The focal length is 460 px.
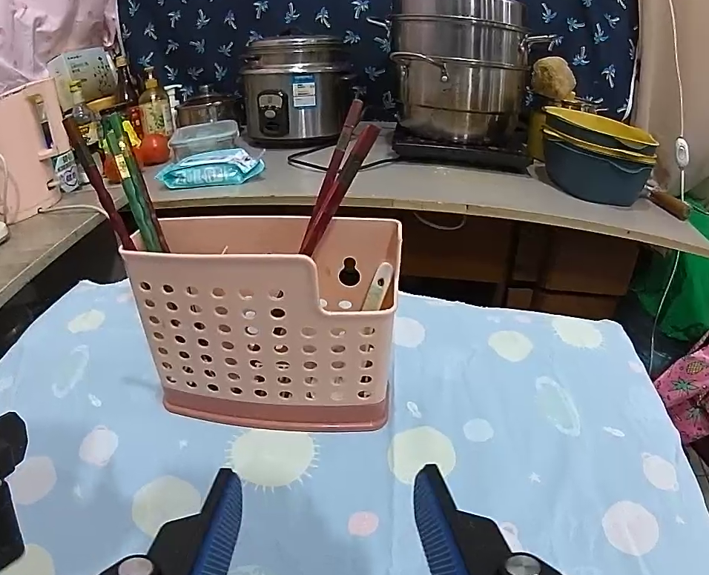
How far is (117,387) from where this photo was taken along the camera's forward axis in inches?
14.27

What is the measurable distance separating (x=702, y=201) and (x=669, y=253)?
0.456 metres

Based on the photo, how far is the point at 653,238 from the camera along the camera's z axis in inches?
26.44

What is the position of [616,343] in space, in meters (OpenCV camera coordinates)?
(0.289, 0.050, 0.445)

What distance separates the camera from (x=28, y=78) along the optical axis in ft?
2.796

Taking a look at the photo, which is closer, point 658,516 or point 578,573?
point 578,573

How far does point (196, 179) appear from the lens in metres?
0.782

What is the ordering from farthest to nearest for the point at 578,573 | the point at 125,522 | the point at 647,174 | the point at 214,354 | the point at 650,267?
the point at 650,267, the point at 647,174, the point at 214,354, the point at 125,522, the point at 578,573

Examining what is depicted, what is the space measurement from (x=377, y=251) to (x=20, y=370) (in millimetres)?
372

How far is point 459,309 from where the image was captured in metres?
0.486

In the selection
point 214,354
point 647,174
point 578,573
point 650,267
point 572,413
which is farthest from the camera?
point 650,267

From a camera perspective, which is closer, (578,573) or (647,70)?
(578,573)

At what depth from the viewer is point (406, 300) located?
50.6 cm

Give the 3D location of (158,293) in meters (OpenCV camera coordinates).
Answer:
(-0.132, 0.001, 0.292)

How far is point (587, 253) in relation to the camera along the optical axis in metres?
0.815

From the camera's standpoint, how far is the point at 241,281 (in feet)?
0.908

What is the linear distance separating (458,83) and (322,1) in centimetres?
52.5

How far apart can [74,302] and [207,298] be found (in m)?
0.315

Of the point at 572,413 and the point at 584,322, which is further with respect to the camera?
the point at 584,322

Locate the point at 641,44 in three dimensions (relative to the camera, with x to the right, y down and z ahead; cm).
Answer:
(72.0, -65.1, 87.5)

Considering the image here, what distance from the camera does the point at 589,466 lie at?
0.989 feet

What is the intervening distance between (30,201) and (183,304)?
632 millimetres

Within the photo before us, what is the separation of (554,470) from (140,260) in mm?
328
